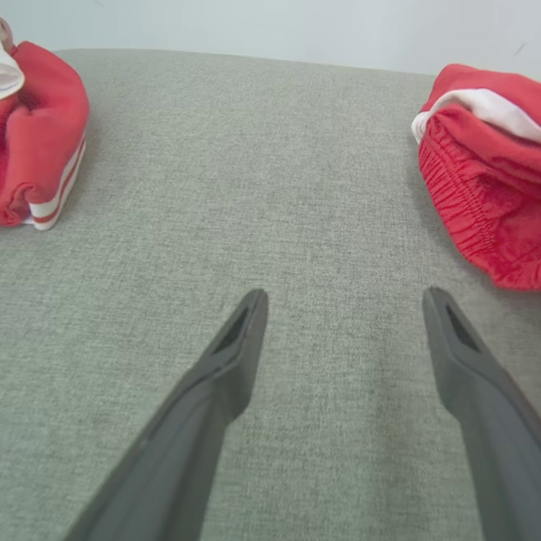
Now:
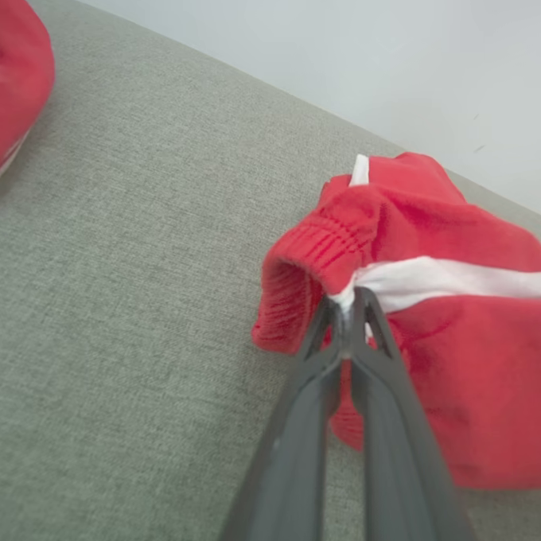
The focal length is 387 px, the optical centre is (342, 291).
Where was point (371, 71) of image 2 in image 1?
[380, 11]
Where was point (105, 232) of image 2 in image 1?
[154, 212]
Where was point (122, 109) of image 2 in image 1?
[151, 117]
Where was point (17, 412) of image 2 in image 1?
[113, 352]
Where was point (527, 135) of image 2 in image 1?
out of view
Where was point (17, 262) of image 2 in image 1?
[94, 249]
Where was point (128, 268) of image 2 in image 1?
[177, 234]
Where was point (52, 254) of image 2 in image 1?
[118, 237]
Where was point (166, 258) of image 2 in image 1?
[206, 219]
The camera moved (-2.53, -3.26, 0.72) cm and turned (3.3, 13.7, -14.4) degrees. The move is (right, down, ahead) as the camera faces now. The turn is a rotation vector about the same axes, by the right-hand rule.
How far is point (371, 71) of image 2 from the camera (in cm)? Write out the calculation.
Match in image 1: (380, 11)
Lens distortion: too large to triangulate
Depth by eye ≈ 53.8 cm
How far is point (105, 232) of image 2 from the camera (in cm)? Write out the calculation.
Match in image 1: (154, 212)
Lens distortion: small
Without the rotation = (154, 212) rotated by (-3.3, -13.7, 14.4) degrees = (56, 161)
Parallax in y = 161 - 232 = -71 px
Pixels from centre = 161 - 291 = -130 px
Depth = (focal length × move down - pixels from centre × move ahead) / parallax = (387 × (-3.26) - (-130) × 0.72) / (-71) = (-1261.62 - (-93.6)) / (-71) = -1168.02 / (-71) = 16.5 cm
